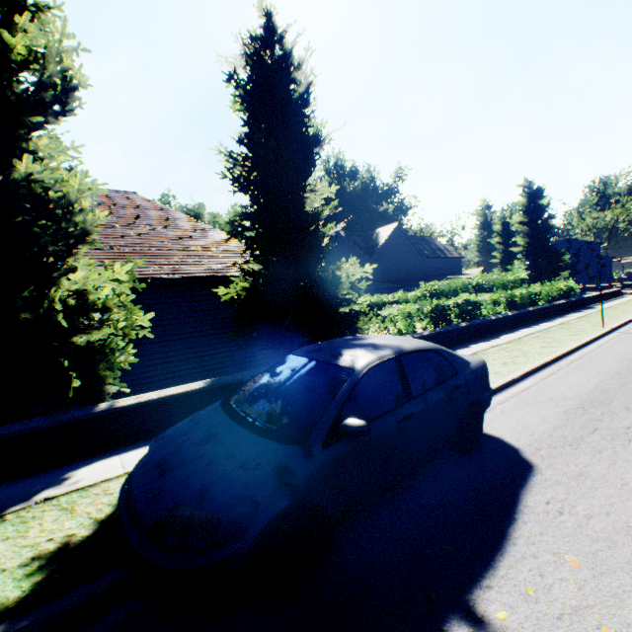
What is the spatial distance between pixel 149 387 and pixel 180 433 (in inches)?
287

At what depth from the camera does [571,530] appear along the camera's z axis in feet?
9.26

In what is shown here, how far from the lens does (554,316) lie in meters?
17.8

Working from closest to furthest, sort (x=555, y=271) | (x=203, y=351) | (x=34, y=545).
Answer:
(x=34, y=545) → (x=203, y=351) → (x=555, y=271)

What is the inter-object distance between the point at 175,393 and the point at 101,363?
4.54ft

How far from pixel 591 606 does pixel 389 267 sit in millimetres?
39325

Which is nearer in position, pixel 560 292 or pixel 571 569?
pixel 571 569

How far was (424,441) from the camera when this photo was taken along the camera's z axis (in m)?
3.58

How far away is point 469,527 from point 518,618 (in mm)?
858

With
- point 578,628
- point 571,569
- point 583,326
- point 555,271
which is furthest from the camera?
point 555,271

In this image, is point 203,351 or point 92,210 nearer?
point 92,210

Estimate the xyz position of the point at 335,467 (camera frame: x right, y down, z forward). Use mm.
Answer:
(167, 1314, 2740)

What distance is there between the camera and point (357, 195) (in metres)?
56.9

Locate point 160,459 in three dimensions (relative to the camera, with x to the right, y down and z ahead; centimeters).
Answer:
(-143, 132, 290)

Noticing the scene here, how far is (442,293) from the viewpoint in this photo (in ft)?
75.3

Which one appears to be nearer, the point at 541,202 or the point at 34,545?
the point at 34,545

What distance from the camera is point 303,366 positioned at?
3742mm

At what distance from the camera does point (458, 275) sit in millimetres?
45250

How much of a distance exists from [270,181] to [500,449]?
819cm

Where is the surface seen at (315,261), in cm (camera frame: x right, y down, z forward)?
(-1, -158, 910)

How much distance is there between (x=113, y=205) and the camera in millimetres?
12344

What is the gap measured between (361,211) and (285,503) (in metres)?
57.6

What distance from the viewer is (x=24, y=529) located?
346cm
